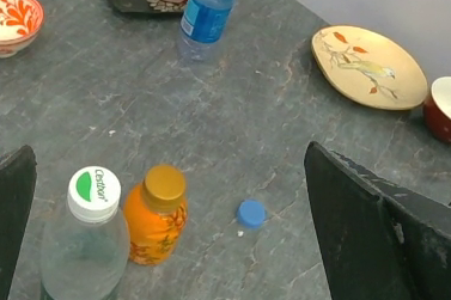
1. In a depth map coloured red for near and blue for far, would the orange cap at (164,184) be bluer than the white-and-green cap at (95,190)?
Yes
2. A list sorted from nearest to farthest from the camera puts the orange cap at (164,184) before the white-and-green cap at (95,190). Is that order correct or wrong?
Wrong
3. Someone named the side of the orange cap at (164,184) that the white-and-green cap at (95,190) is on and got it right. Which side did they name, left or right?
Left
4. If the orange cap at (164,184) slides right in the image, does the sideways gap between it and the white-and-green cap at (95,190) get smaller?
No
